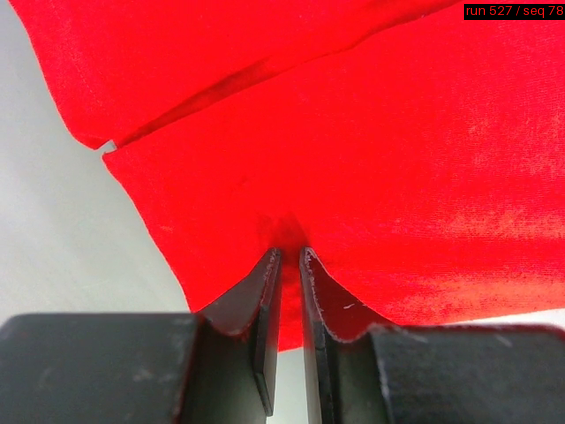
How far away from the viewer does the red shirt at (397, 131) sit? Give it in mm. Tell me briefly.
Estimated at 119 millimeters.
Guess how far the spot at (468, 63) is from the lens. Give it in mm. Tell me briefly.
Roughly 105 millimeters.
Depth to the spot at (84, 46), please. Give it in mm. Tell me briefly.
Looks like 120 millimeters.
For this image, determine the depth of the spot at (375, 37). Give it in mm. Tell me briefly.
About 107 millimeters from the camera.
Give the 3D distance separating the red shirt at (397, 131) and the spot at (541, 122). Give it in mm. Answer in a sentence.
The distance is about 43 millimeters.
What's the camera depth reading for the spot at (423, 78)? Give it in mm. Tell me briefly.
Somewhere near 110 millimeters.
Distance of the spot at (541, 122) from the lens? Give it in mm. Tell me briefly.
Close to 107 millimeters.
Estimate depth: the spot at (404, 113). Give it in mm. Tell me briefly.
Looks like 116 millimeters.
